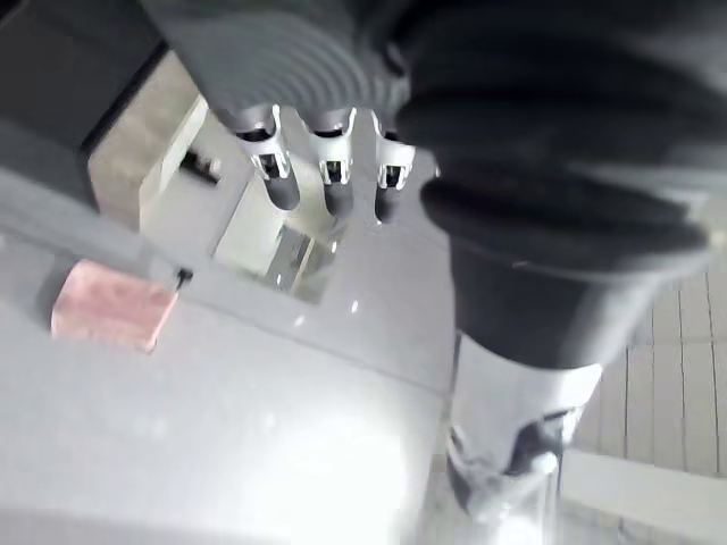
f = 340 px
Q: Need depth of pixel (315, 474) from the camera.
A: 150.2 cm
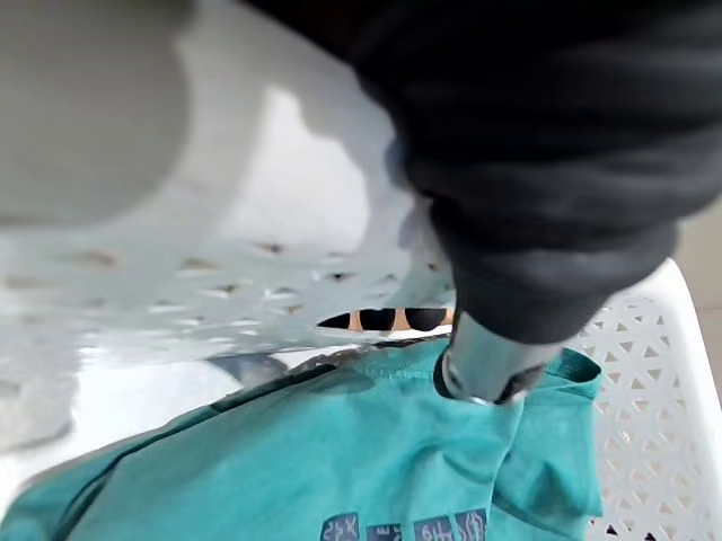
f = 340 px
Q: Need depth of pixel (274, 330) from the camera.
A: 11.6 cm
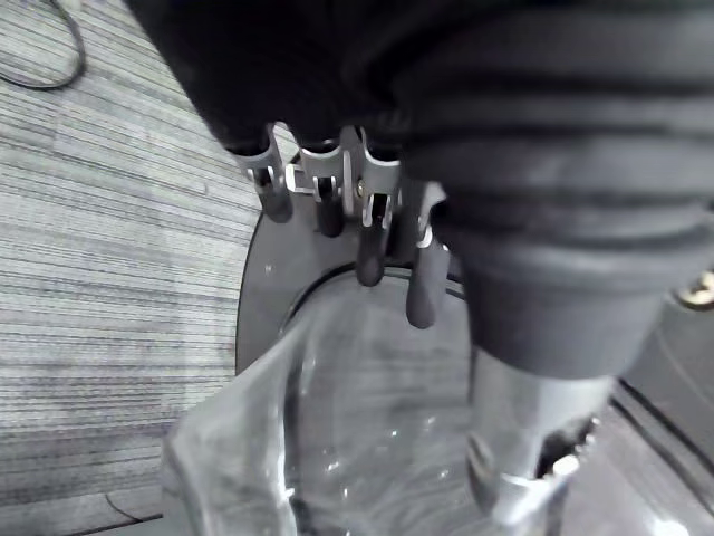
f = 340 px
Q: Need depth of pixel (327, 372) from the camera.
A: 18.4 cm
